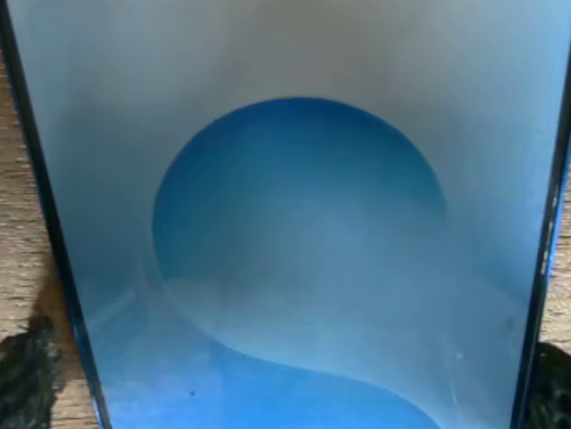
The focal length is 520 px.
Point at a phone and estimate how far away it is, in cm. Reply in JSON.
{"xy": [295, 56], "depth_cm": 6.9}
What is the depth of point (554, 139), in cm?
7.4
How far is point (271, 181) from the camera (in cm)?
7.5
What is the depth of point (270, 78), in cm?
7.0
